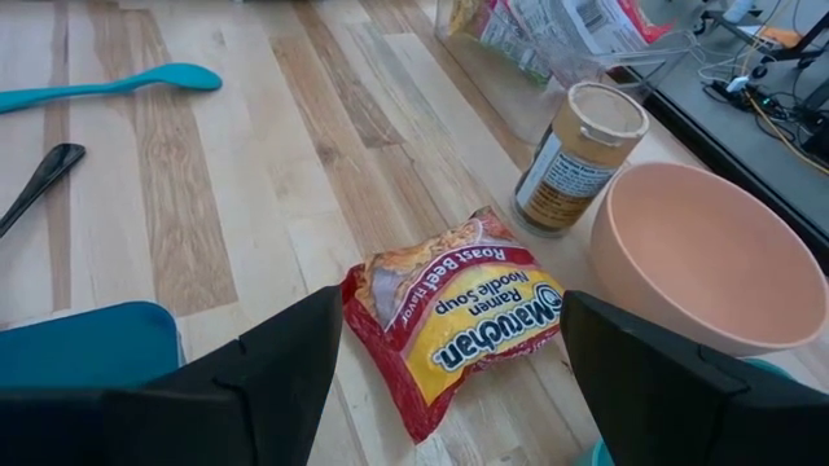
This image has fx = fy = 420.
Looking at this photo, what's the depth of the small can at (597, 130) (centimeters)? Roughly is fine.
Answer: 27 cm from the camera.
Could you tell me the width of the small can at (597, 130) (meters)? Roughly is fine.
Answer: Approximately 0.05 m.
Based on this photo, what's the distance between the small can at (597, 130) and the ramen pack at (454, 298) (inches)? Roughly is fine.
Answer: I'd say 6 in.
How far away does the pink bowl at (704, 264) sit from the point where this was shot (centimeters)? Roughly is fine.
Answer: Approximately 33 cm.
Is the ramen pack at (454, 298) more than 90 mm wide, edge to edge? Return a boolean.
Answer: true
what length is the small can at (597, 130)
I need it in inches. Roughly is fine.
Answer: My estimate is 5 in.
